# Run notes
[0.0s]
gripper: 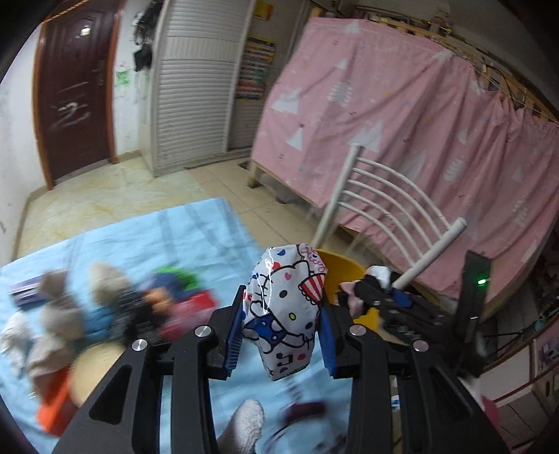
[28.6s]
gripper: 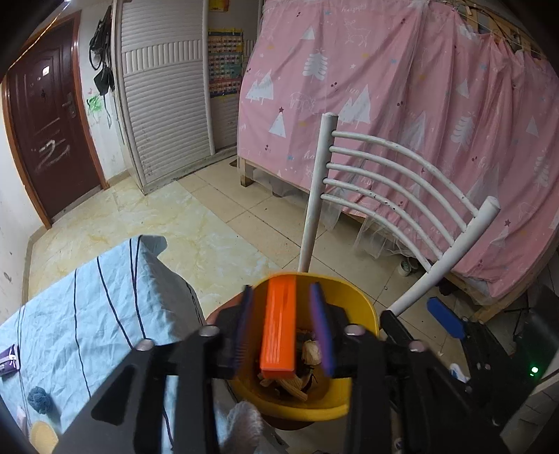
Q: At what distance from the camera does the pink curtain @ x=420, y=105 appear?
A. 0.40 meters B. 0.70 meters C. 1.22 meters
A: B. 0.70 meters
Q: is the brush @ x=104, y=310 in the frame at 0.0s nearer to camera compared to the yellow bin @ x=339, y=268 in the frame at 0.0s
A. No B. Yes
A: B. Yes
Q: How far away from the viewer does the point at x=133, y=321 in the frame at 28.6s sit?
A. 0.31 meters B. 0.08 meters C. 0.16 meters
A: C. 0.16 meters
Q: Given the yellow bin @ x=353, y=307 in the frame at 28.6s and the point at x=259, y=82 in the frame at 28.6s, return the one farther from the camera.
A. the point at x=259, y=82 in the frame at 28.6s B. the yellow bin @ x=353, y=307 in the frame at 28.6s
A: A. the point at x=259, y=82 in the frame at 28.6s
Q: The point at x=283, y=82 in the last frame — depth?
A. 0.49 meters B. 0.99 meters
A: B. 0.99 meters
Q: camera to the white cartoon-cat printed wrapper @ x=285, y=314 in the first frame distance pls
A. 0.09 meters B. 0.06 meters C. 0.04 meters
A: A. 0.09 meters
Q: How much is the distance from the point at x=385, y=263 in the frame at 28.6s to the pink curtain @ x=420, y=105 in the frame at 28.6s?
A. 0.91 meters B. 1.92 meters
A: A. 0.91 meters
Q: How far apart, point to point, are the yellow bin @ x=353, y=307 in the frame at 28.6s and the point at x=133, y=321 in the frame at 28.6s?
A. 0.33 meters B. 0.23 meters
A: A. 0.33 meters
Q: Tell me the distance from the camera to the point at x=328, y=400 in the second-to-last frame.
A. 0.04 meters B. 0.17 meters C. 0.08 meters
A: B. 0.17 meters
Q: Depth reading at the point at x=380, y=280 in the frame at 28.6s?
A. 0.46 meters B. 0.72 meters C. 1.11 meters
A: C. 1.11 meters
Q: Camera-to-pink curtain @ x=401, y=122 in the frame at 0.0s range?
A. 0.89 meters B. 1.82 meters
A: A. 0.89 meters
